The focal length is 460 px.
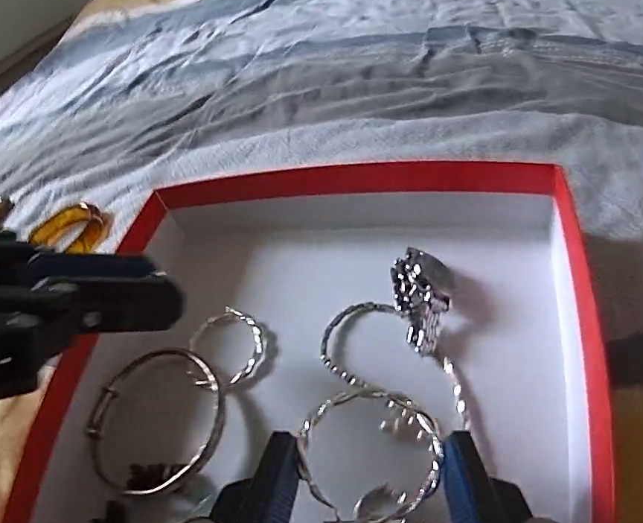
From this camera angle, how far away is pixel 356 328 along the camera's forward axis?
7.46 inches

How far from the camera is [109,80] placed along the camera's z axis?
643 mm

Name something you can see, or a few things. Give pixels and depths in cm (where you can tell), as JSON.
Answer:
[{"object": "silver watch", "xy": [422, 284], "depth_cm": 18.2}, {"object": "red box", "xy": [347, 171], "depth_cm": 20.9}, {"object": "twisted silver hoop", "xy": [356, 398]}, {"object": "plain silver bangle", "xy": [220, 418]}]

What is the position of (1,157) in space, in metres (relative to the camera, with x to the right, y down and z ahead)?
(-0.472, -0.168, 0.542)

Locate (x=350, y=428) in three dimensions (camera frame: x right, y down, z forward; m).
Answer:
(0.010, 0.061, 0.160)

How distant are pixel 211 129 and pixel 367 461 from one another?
0.310 metres

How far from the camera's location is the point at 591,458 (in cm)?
10.6

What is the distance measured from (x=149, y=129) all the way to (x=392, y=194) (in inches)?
12.09

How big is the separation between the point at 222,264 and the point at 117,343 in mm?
68

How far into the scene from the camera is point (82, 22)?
1255mm

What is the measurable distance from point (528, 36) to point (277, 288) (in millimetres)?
427

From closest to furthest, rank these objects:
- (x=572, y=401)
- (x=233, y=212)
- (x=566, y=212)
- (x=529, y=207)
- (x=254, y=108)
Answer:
(x=572, y=401) < (x=566, y=212) < (x=529, y=207) < (x=233, y=212) < (x=254, y=108)

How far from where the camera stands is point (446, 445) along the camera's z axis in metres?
0.105

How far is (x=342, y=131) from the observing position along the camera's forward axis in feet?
1.001

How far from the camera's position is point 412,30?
0.491 m

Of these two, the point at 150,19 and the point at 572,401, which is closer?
the point at 572,401

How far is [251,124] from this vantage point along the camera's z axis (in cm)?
35.9

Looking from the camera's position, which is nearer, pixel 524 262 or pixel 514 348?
pixel 514 348
